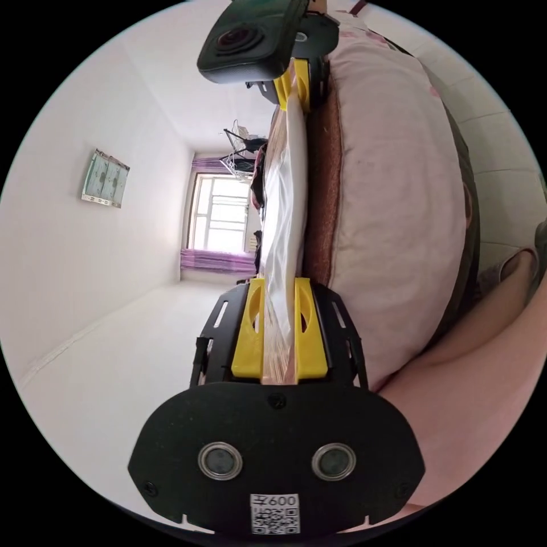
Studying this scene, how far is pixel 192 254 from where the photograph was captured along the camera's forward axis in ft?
17.843

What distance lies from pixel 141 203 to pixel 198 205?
2707mm

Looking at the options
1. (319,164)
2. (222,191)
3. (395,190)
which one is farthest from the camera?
(222,191)

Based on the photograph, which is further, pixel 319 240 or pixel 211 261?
pixel 211 261

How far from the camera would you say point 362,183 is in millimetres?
165

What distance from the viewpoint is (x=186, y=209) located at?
5.133 m

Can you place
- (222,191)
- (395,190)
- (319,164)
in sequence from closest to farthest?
(395,190)
(319,164)
(222,191)

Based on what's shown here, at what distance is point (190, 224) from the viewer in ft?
17.521

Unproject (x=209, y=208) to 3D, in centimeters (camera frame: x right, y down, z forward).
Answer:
(-257.5, -270.6, 550.9)

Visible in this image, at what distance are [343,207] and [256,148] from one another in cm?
425.6

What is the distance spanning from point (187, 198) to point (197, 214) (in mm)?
752

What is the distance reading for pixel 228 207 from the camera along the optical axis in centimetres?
558.7

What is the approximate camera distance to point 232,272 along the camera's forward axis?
5769 mm

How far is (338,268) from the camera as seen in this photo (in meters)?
0.201

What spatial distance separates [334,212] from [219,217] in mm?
6320

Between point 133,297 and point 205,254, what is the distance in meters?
2.926

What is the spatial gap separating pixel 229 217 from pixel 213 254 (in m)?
1.541

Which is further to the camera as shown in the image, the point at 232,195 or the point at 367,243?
the point at 232,195

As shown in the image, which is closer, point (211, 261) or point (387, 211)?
point (387, 211)

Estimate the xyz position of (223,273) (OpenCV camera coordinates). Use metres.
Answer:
(-2.024, -0.197, 5.809)

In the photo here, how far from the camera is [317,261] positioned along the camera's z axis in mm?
230

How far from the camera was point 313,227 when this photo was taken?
0.237m

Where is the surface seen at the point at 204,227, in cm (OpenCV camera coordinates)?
(-279.1, -196.4, 561.2)
